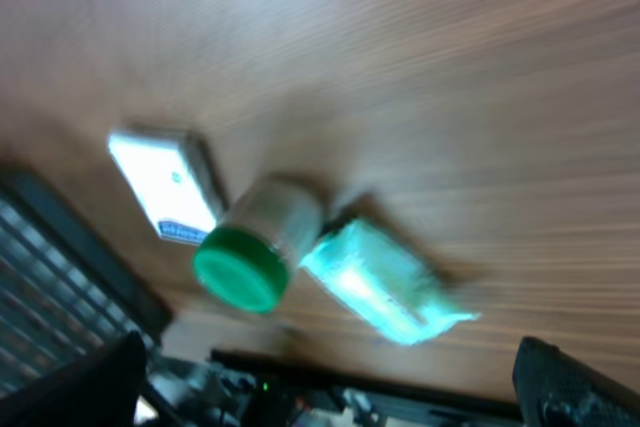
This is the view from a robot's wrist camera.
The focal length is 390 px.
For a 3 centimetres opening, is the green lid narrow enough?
no
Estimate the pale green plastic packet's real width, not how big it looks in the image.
6.3 centimetres
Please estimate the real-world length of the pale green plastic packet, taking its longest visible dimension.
11.3 centimetres
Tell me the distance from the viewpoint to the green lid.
23.9 centimetres
